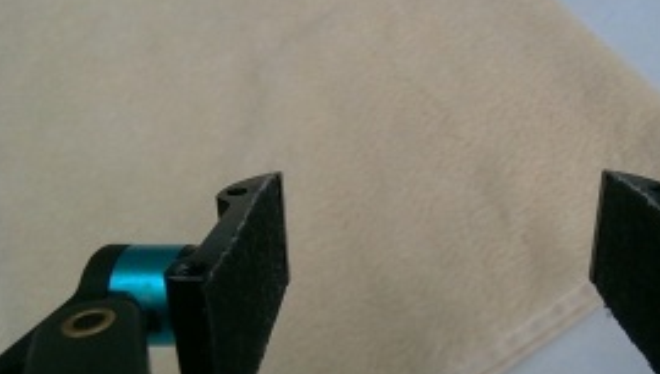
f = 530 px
distance the bare mat located at (649, 45) and the towel located at (294, 81)
Use inches. A rough figure will do.
6 inches.
Need to know if the bare mat located at (649, 45) is further from the camera than pixel (262, 270). (Y/N)
Y.
What depth would a depth sensor at the camera report for pixel (42, 155) (inches)? A rough figure will do.
9 inches.
Can you tell me which is farther away, the towel located at (294, 81) or pixel (636, 213)?
The towel located at (294, 81).
Give the 3D distance separating pixel (262, 270) and pixel (587, 199). Use inches. A rough figure will do.
6 inches.
nearer the camera? pixel (475, 231) or pixel (649, 260)
Pixel (649, 260).
Where along the depth axis is pixel (563, 360), counting from the camera (inches)? A rough figure will do.
7 inches.
